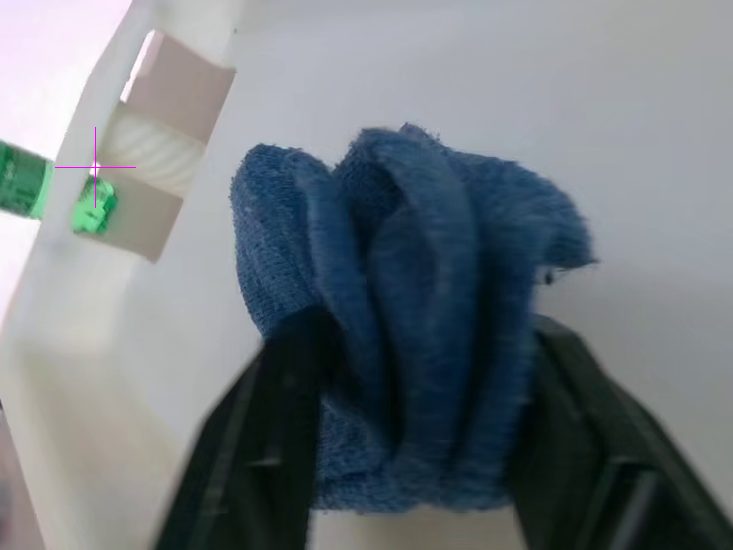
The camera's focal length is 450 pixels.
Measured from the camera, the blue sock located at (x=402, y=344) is seven centimetres away.
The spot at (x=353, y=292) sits eight centimetres from the camera.
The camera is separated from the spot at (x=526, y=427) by seven centimetres.
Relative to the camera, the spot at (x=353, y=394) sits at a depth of eight centimetres.
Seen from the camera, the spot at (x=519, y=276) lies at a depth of six centimetres.
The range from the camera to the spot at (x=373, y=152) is eight centimetres.
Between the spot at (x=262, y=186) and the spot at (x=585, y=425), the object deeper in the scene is the spot at (x=262, y=186).
